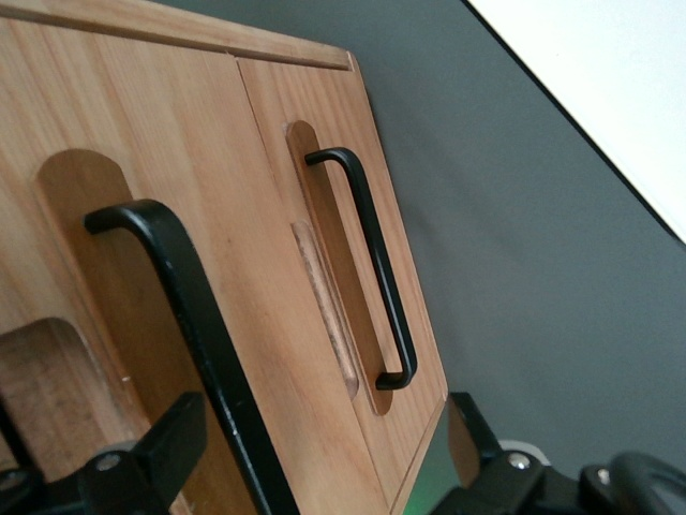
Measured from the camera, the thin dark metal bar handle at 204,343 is 12.8 cm away.
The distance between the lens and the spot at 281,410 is 20.5 cm.
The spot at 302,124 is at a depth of 25.8 cm.
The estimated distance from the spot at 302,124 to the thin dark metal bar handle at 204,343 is 17.1 cm.
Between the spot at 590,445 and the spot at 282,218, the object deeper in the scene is the spot at 590,445.
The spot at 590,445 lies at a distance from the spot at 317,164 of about 35.4 cm.
